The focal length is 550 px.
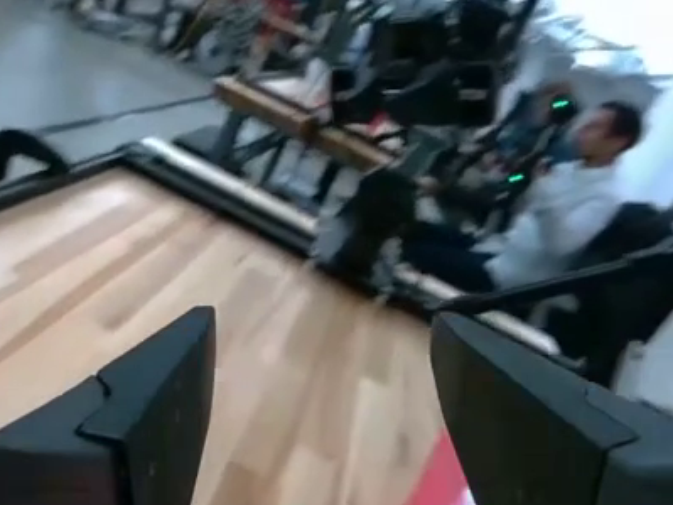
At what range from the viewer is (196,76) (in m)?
5.033

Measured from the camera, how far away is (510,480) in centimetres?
8.1

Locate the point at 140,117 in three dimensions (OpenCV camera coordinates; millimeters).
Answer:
(-1342, -925, 3612)

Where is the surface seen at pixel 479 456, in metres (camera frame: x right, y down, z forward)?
(0.023, 0.032, 0.090)

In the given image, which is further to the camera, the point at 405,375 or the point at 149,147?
the point at 149,147

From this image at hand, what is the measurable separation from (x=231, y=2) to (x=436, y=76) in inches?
183.68

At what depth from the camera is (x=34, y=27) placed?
437.1cm

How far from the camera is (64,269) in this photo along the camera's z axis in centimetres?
49.6

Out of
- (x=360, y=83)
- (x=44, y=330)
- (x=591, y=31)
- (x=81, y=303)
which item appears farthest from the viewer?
(x=591, y=31)

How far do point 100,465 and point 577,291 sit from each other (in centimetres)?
76.4

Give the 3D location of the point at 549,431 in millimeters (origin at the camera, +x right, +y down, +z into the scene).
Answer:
(27, 23, 72)

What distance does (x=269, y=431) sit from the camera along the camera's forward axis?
443 mm

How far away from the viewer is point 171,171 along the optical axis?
793 millimetres

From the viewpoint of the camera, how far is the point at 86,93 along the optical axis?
139.92 inches

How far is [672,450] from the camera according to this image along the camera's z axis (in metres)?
0.061

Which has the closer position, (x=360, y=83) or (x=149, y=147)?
(x=360, y=83)

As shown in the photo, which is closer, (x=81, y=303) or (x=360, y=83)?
(x=81, y=303)

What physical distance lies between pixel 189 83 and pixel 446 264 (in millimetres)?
3748

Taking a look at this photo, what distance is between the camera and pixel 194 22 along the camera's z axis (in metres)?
4.747

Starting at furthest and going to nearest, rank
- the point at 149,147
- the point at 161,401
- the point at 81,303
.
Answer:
1. the point at 149,147
2. the point at 81,303
3. the point at 161,401

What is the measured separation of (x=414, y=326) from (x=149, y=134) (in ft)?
10.049

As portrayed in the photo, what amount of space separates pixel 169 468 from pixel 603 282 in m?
0.750

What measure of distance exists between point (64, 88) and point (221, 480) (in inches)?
147.21
